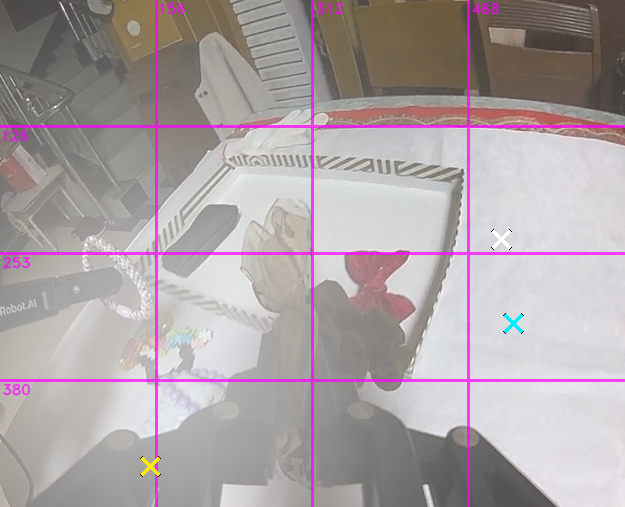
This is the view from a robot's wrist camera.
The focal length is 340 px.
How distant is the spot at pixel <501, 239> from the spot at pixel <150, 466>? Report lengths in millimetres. 343 mm
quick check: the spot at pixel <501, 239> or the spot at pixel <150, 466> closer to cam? The spot at pixel <150, 466>
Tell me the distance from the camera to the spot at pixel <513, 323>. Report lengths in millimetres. 247 mm
